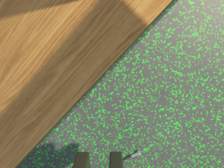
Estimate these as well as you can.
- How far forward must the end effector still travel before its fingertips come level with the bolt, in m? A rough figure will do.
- about 0.05 meters
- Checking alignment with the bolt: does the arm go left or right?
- right
